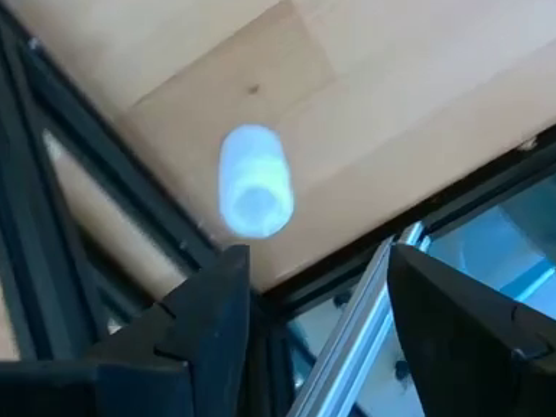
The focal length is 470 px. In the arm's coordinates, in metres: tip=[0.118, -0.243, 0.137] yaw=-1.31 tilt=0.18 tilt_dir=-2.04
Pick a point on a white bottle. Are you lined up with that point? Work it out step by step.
White bottle: pixel (256, 181)
Spot straight below the gripper: (253, 92)
Gap right in the picture ≈ -0.005 m
Gap up in the picture ≈ -0.022 m
Picture right, in the arm's axes = (cos(yaw), sin(yaw)) = (cos(-1.31), sin(-1.31)) = (0.258, -0.966)
Picture up, in the arm's axes = (-sin(yaw), cos(yaw)) = (0.966, 0.258)
Move = gap right × picture right + gap up × picture up = -0.005 × (0.258, -0.966) + (-0.022) × (0.966, 0.258) = (-0.023, -0.001) m
Goal = tip + move = (0.118, -0.243) + (-0.023, -0.001) = (0.095, -0.244) m
Distance to move = √((-0.023)² + (-0.001)²) = 0.023 m
Lined up (within 0.02 m)? 0.023 ≥ 0.02, so no
